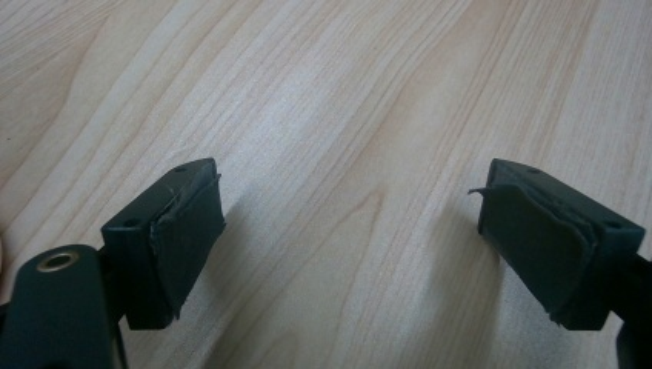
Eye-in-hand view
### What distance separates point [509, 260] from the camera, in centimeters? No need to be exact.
8 cm

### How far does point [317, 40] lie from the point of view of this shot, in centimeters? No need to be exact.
13 cm

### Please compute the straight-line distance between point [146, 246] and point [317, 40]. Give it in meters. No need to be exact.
0.11 m

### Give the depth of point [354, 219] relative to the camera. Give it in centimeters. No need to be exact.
10 cm

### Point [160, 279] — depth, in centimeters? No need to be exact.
6 cm

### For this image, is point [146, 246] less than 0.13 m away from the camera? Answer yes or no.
Yes

